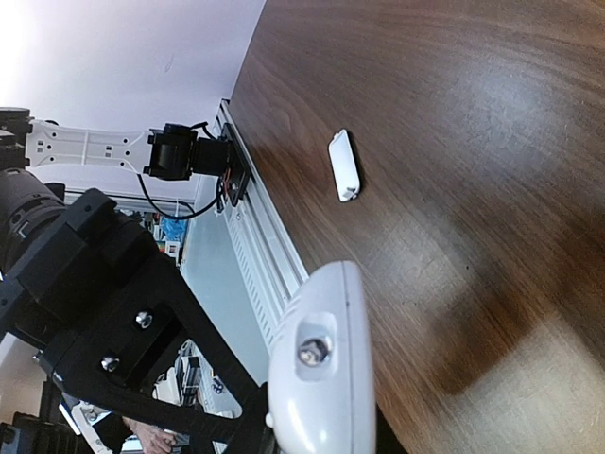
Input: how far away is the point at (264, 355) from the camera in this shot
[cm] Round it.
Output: 37cm
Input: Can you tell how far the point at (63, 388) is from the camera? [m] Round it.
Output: 0.07m
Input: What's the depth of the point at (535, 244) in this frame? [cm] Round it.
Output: 13cm
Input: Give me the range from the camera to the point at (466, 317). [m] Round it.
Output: 0.16m
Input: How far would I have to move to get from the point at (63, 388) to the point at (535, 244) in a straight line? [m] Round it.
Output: 0.20m
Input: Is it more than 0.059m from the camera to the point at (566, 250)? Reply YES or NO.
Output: YES
